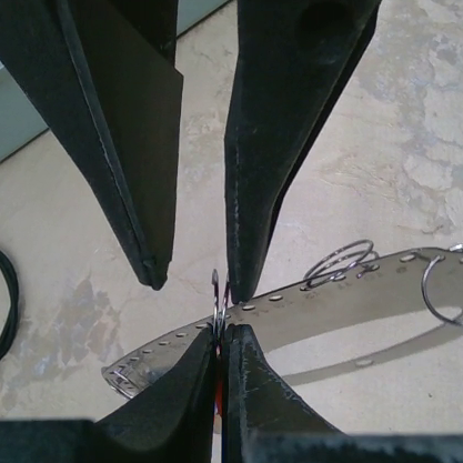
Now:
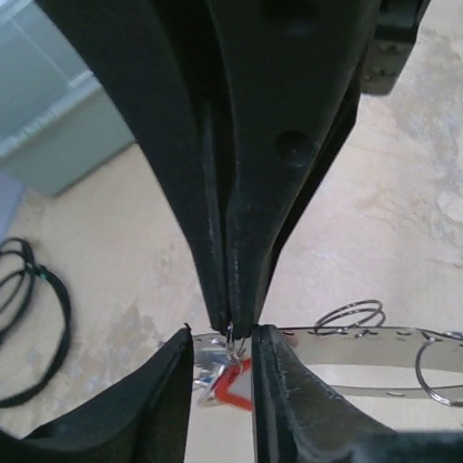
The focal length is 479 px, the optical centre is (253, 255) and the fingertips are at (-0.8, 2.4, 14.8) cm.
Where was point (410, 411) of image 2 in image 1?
[379, 382]
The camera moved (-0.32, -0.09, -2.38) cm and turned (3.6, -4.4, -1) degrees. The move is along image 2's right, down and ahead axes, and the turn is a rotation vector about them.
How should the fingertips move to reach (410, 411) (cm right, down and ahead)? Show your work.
Same point in image 1: (379, 382)
Lens distortion: small
With the camera's turn undone = (379, 382) rotated by (-3.6, 4.4, 1) degrees = (419, 421)
Shift in y = 421 - 411 = 10 px
Pixels from centre = 421 - 255 = 166 px
Depth = (focal length * move down - pixels from centre * move ahead) / shift = (479 * (-0.09) - 166 * (-2.38)) / 10 = (-43.11 - (-395.08)) / 10 = 351.97 / 10 = 35.2 cm
Right of the camera = (x - centre x) * depth / focal length = (410 - 253) * 35.2 / 479 = 11.5 cm
Down from the camera = (y - centre y) * depth / focal length = (411 - 255) * 35.2 / 479 = 11.5 cm
From the fingertips = (right, down, depth) - fingertips = (11.5, 11.5, 35.2) - (-0.8, 2.4, 14.8) = (12.3, 9.1, 20.4) cm
Between the fingers? no
